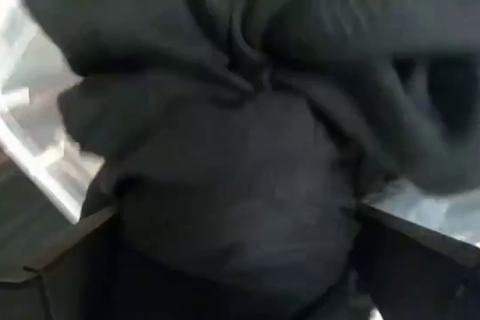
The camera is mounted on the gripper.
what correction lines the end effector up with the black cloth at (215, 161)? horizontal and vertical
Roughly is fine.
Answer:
Left by 10 mm / up by 27 mm.
